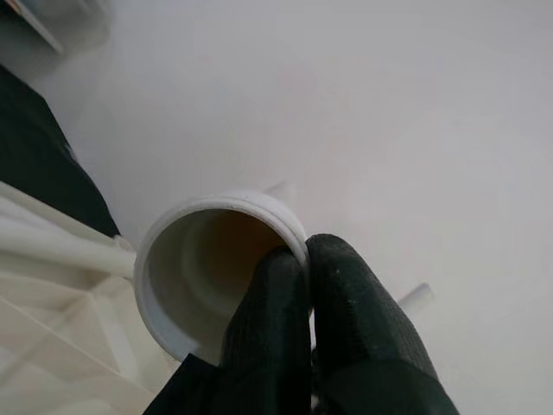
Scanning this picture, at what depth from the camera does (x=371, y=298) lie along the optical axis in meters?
0.064

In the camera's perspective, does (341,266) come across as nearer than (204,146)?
Yes

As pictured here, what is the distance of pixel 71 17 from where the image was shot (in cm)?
83.1

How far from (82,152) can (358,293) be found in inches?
34.21

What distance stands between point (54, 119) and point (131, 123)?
6.76 inches

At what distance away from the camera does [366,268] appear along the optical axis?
3.05 inches

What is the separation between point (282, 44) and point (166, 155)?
35.7 centimetres

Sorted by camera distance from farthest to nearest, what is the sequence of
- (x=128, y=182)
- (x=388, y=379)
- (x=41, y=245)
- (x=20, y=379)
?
(x=128, y=182), (x=41, y=245), (x=20, y=379), (x=388, y=379)

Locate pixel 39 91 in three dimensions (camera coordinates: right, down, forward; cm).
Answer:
(-53.6, -27.3, 80.7)

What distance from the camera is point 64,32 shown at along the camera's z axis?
2.709ft

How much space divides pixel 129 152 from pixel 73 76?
224 mm

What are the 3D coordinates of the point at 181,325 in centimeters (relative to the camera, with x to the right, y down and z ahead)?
(-2.4, 2.9, 9.1)

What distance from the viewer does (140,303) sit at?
0.086 m

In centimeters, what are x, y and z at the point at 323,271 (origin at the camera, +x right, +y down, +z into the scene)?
(1.0, 1.2, 7.3)

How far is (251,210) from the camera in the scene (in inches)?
3.32

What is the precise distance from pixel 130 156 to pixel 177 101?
0.537ft

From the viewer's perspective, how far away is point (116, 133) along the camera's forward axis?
2.637 ft

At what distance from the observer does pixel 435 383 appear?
2.37 inches

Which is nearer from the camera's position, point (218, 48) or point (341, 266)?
point (341, 266)

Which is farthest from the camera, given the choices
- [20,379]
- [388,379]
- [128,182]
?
[128,182]

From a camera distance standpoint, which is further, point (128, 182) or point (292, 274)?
point (128, 182)

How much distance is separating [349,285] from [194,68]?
83.9 cm

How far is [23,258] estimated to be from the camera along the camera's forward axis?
372mm
